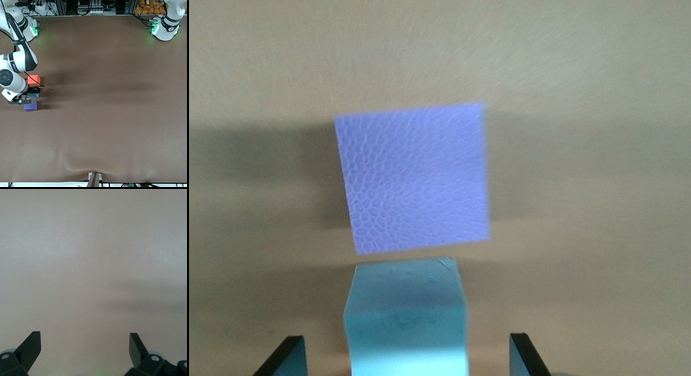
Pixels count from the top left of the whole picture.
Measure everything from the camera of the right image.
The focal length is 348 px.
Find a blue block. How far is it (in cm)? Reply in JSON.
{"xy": [407, 341], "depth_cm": 15.3}
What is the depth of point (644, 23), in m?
0.19
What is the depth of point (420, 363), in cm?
15.5
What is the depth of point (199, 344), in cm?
22.7
